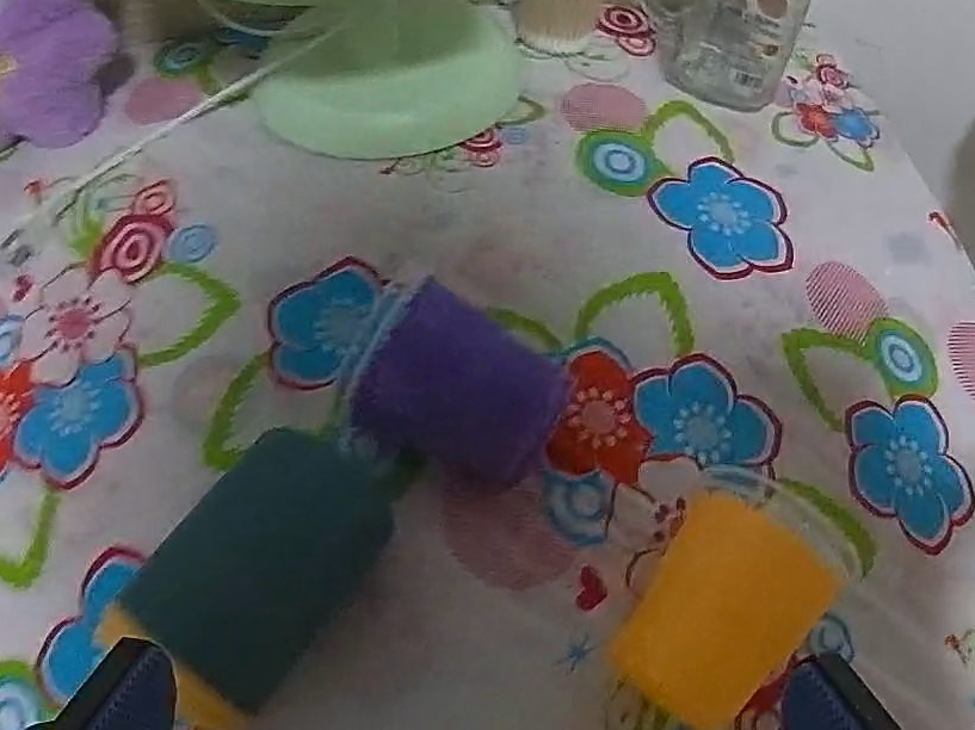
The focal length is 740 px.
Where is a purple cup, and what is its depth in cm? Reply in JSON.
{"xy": [462, 381], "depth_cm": 27.0}
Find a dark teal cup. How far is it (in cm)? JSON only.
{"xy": [265, 571], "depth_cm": 24.3}
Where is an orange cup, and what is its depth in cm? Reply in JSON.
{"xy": [724, 619], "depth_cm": 23.3}
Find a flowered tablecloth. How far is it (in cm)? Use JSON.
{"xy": [719, 226], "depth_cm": 38.5}
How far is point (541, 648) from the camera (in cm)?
28.3
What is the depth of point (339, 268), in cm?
36.3
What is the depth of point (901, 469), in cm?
32.2
